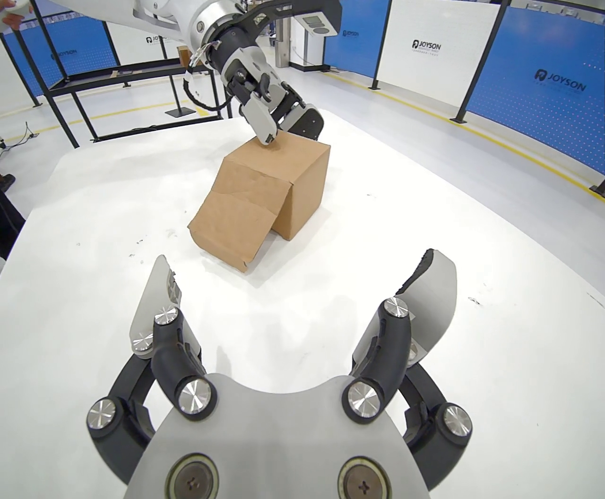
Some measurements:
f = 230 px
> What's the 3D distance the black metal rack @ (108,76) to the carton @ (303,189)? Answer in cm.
approx. 129.1 centimetres
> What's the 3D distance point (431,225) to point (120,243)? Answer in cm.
approx. 37.5 centimetres
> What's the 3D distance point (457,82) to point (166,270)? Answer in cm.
approx. 329.7 centimetres
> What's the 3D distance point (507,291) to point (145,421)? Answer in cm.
approx. 30.0 centimetres
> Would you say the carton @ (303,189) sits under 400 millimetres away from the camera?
yes
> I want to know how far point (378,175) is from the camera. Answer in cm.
approx. 35.4 centimetres
